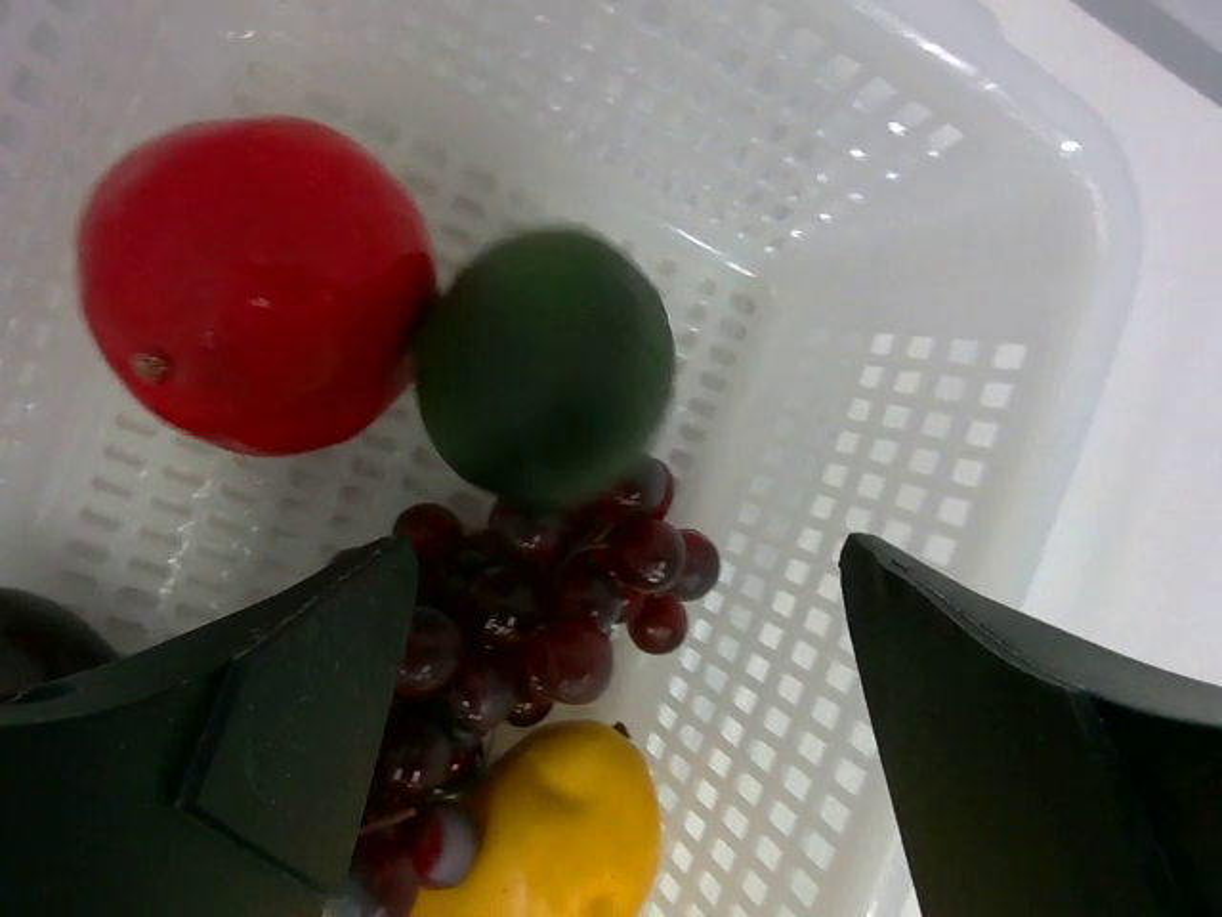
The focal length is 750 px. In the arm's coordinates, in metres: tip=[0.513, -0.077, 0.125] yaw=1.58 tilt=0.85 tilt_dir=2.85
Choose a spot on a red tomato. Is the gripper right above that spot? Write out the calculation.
Red tomato: at (258, 287)
Where the gripper would land: (572, 522)
Gap right in the picture ~ -0.069 m
Gap up in the picture ~ 0.053 m
Picture right, in the arm's axes = (cos(yaw), sin(yaw)) = (cos(1.58), sin(1.58)) = (-0.009, 1.000)
Picture up, in the arm's axes = (-sin(yaw), cos(yaw)) = (-1.000, -0.009)
Move = gap right * picture right + gap up * picture up = -0.069 * (-0.009, 1.000) + 0.053 * (-1.000, -0.009) = (-0.052, -0.069) m
Target = tip + move = (0.513, -0.077) + (-0.052, -0.069) = (0.461, -0.146) m
Distance to move = sqrt((-0.052)**2 + (-0.069)**2) = 0.086 m
Lined up (within 0.02 m)? 0.086 >= 0.02, so no
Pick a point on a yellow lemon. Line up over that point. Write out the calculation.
Yellow lemon: at (545, 831)
Where the gripper would land: (572, 522)
Gap right in the picture ~ -0.010 m
Gap up in the picture ~ -0.080 m
Picture right, in the arm's axes = (cos(yaw), sin(yaw)) = (cos(1.58), sin(1.58)) = (-0.009, 1.000)
Picture up, in the arm's axes = (-sin(yaw), cos(yaw)) = (-1.000, -0.009)
Move = gap right * picture right + gap up * picture up = -0.010 * (-0.009, 1.000) + (-0.080) * (-1.000, -0.009) = (0.080, -0.009) m
Target = tip + move = (0.513, -0.077) + (0.080, -0.009) = (0.593, -0.086) m
Distance to move = sqrt(0.080**2 + (-0.009)**2) = 0.081 m
Already lined up (within 0.02 m)? 0.081 >= 0.02, so no
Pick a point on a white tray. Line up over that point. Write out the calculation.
White tray: at (917, 381)
Where the gripper would land: (572, 522)
Gap right in the picture ~ 0.093 m
Gap up in the picture ~ 0.035 m
Picture right, in the arm's axes = (cos(yaw), sin(yaw)) = (cos(1.58), sin(1.58)) = (-0.009, 1.000)
Picture up, in the arm's axes = (-sin(yaw), cos(yaw)) = (-1.000, -0.009)
Move = gap right * picture right + gap up * picture up = 0.093 * (-0.009, 1.000) + 0.035 * (-1.000, -0.009) = (-0.036, 0.093) m
Target = tip + move = (0.513, -0.077) + (-0.036, 0.093) = (0.477, 0.016) m
Distance to move = sqrt((-0.036)**2 + 0.093**2) = 0.100 m
Already lined up (within 0.02 m)? 0.100 >= 0.02, so no
